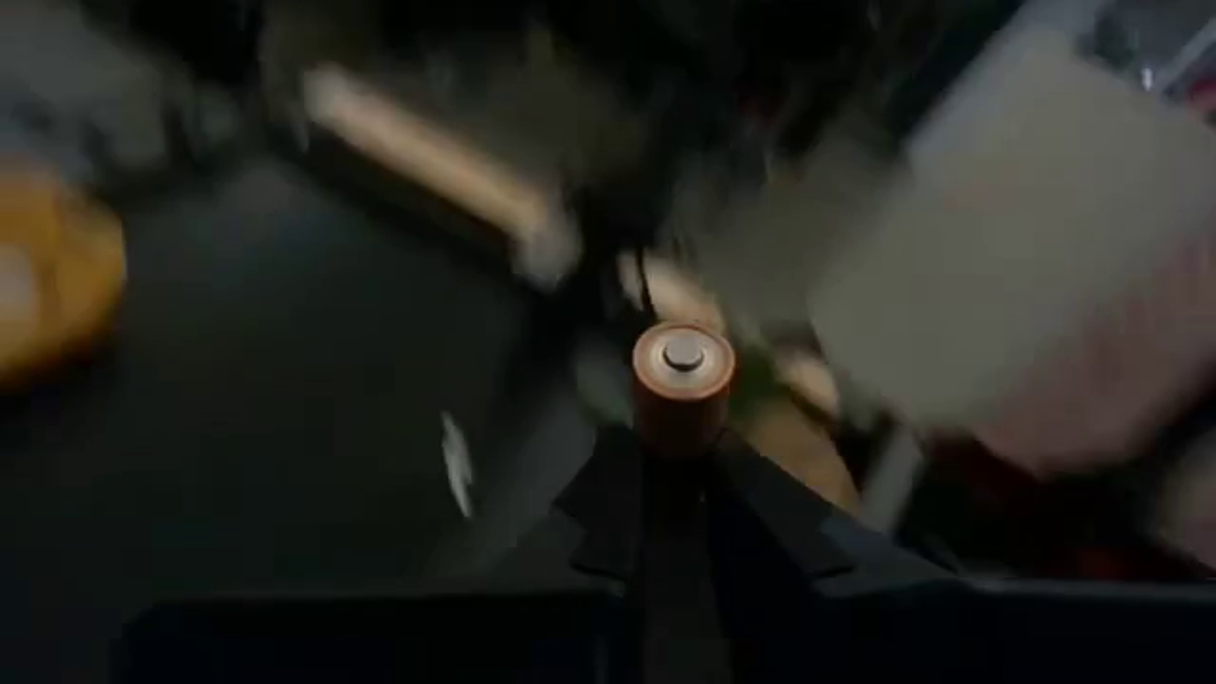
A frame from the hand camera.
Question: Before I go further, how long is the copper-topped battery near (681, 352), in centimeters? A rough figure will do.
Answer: ~2 centimeters.

